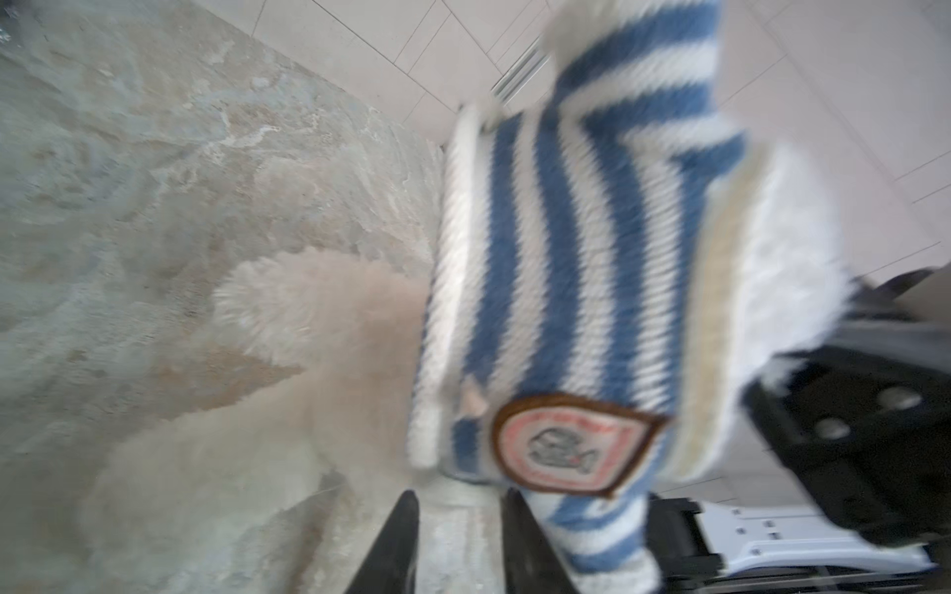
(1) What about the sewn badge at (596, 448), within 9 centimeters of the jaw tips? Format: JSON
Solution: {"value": true}
